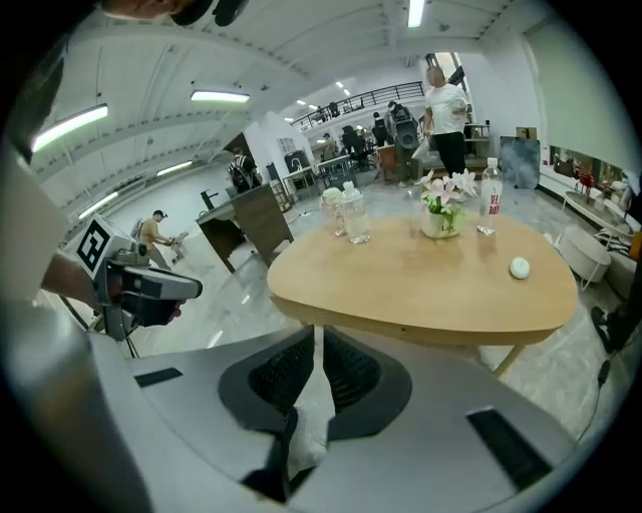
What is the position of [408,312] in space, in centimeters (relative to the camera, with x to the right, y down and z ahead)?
(17.0, 11.3, 25.8)

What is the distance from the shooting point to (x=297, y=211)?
3093mm

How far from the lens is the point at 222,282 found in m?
1.620

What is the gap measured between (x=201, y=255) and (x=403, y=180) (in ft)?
12.989

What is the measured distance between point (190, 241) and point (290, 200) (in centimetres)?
266.2

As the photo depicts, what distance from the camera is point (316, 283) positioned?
0.419 m

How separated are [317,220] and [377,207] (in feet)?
2.860

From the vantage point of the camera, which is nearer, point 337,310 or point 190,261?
point 337,310

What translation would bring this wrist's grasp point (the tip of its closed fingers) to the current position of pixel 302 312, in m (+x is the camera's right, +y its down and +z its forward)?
(-0.044, 0.112, 0.302)

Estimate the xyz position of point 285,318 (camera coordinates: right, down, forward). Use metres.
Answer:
(-0.223, 0.412, 0.906)

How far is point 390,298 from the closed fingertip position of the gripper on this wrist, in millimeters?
253

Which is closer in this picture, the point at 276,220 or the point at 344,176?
the point at 276,220

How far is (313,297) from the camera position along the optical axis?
0.377 m

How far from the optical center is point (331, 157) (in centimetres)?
334.9

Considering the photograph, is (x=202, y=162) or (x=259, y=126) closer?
(x=259, y=126)

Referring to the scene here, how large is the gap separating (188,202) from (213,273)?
3.992 metres

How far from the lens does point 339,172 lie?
3385 millimetres

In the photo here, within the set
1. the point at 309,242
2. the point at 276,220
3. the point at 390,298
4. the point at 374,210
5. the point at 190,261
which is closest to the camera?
the point at 390,298

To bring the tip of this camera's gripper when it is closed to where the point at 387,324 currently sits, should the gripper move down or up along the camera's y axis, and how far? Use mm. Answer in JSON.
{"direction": "down", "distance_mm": 84}

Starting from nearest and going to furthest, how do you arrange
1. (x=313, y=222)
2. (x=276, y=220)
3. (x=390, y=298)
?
(x=390, y=298) → (x=276, y=220) → (x=313, y=222)

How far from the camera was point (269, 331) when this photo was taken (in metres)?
0.858

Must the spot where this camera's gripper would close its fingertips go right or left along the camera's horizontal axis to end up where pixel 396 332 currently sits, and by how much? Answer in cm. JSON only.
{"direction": "right", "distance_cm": 15.9}

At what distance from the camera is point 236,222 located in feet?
4.596

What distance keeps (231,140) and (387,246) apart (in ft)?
19.295

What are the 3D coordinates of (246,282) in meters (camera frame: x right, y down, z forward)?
(-0.755, 0.292, 1.437)

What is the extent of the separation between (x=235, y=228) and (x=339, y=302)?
1801mm

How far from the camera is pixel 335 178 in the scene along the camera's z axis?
3423 millimetres
